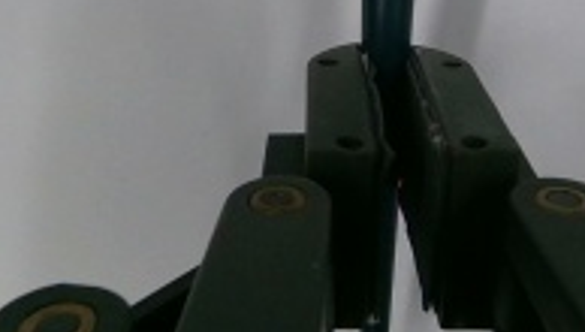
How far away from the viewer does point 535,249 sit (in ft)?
0.219

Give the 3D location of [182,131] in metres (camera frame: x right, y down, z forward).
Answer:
(-0.024, -0.008, 0.144)

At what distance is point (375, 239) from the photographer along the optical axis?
8.4cm

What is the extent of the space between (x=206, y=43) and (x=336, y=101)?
53 mm

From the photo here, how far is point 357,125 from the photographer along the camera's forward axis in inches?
3.37

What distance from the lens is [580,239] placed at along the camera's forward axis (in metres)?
0.066

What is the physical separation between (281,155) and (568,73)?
6.7cm

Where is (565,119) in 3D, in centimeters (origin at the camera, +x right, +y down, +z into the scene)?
(5.5, -0.9, 12.8)

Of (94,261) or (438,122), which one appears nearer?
(438,122)

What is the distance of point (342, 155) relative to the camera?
81 millimetres

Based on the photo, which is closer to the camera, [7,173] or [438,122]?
[438,122]

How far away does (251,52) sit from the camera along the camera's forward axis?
135 millimetres

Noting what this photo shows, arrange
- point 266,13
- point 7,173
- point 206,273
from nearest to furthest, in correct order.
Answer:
1. point 206,273
2. point 266,13
3. point 7,173

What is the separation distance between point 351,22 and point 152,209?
2.46 inches

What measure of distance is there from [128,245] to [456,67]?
0.093m

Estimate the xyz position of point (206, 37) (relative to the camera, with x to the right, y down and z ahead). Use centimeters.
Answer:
(-1.8, -2.7, 13.6)

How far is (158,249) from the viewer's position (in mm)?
156

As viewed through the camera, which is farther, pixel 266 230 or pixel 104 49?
pixel 104 49

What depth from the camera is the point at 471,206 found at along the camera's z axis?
0.259 ft

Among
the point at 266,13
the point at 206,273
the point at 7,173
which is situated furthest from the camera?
the point at 7,173

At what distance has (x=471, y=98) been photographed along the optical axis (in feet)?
0.292

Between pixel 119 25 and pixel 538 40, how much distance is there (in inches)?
3.38
